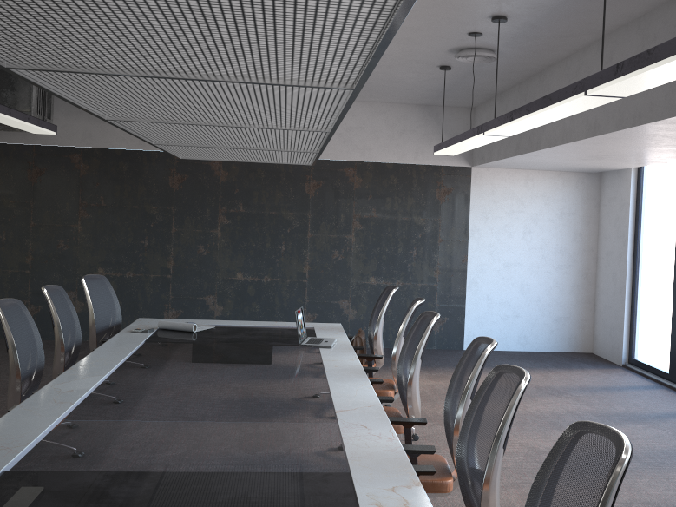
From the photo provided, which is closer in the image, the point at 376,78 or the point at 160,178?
the point at 376,78

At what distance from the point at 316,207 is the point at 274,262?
36.9 inches

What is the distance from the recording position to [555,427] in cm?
678

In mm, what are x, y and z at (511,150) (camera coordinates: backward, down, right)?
(-8683, -1175, 1983)

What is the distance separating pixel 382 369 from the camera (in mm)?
9110

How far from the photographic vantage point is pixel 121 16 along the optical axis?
2122 mm

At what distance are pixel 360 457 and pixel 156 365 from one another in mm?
2261

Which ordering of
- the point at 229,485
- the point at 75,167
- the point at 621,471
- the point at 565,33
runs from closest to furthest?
the point at 621,471 → the point at 229,485 → the point at 565,33 → the point at 75,167

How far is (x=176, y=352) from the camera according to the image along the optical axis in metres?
5.70

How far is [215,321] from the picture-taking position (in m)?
7.29

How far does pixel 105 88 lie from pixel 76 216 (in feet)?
23.5

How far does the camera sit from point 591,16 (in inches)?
221

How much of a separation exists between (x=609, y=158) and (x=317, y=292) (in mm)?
4241

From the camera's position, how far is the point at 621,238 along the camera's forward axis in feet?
32.6

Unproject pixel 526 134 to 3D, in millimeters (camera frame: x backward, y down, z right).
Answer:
(-8157, -1273, 2024)

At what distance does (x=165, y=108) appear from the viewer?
4.04 m

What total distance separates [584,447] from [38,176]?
9213 mm

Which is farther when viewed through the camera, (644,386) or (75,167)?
(75,167)

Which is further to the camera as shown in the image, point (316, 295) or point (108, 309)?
point (316, 295)

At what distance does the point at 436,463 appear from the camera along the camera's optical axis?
4251 millimetres

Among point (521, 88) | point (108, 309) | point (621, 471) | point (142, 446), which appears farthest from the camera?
point (521, 88)

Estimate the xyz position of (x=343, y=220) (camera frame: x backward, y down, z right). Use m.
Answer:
(-10.46, -0.46, 0.07)

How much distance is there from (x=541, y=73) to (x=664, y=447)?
3769mm
